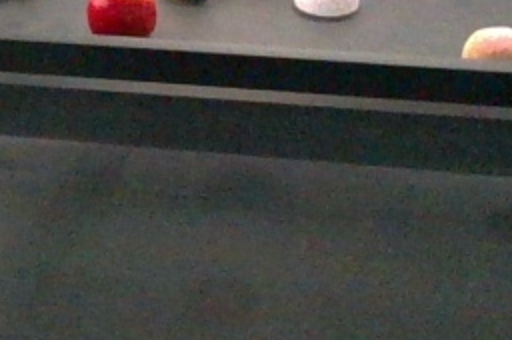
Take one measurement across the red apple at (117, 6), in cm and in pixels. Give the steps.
True size ≈ 8.7 cm
Edge pixels: (89, 6), (155, 6)
Size in the image = 155 - 89 = 66 px
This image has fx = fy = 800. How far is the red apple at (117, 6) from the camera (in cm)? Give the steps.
Depth = focal length × true size / size in the image = 800 × 8.7 / 66 = 105.5 cm
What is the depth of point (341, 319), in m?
0.65
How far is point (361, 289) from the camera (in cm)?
67.8
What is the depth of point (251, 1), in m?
1.18
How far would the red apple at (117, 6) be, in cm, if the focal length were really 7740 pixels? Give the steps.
Depth = focal length × true size / size in the image = 7740 × 8.7 / 66 = 1020.3 cm
